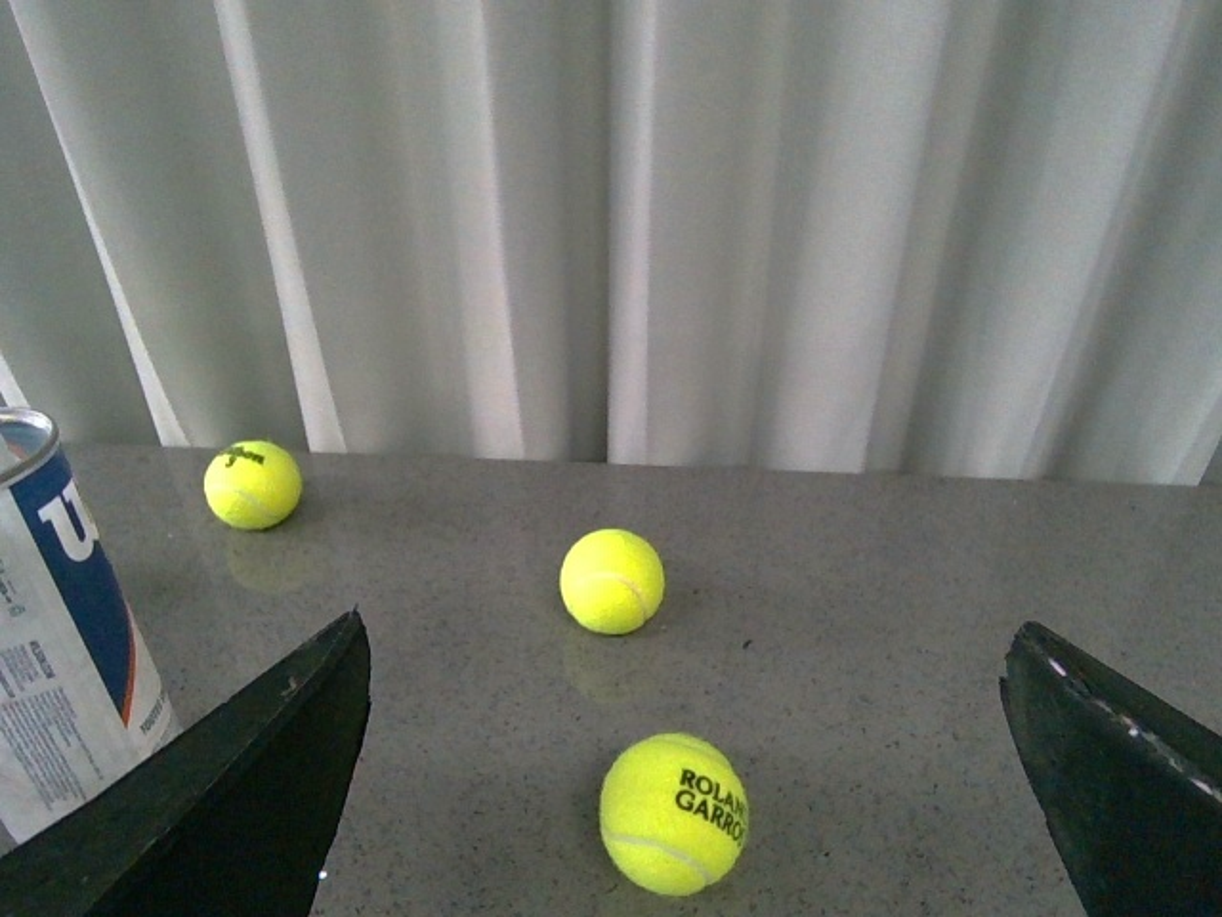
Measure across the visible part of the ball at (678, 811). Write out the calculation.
Actual size ~ 6.6 cm
Opposite edges: (606, 848), (739, 781)
Size in pixels = sqrt((739 - 606)**2 + (848 - 781)**2) = 149 px
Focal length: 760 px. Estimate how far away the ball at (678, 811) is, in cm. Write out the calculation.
Depth = focal length * actual size / size in pixels = 760 * 6.6 / 149 = 33.7 cm
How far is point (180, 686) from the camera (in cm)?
46.0
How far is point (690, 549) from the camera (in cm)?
59.6
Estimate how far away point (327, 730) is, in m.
0.087
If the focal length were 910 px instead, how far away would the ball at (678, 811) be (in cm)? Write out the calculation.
Depth = focal length * actual size / size in pixels = 910 * 6.6 / 149 = 40.3 cm
